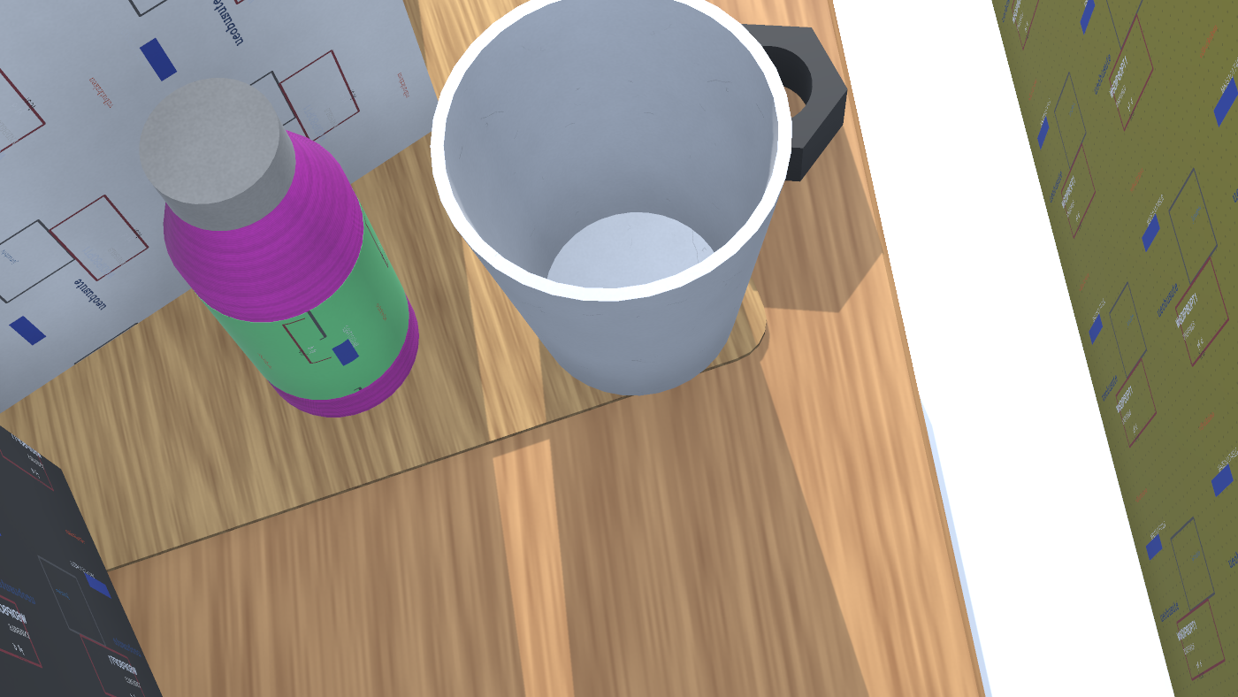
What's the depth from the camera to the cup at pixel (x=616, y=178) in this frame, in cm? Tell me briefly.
42.8 centimeters, roughly.
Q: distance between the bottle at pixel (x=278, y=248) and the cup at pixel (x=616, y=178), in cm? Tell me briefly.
About 11.3 centimeters, straight-line.
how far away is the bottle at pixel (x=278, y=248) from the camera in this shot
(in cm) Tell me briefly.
Maybe 34.7 centimeters.
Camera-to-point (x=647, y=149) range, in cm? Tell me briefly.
Maybe 41.6 centimeters.
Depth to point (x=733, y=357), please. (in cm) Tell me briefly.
43.0 centimeters.
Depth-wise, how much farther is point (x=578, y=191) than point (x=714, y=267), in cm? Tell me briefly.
Roughly 9.2 centimeters.
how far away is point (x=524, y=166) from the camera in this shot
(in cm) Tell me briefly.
40.2 centimeters, roughly.
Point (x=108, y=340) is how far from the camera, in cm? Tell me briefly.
I'd estimate 44.3 centimeters.
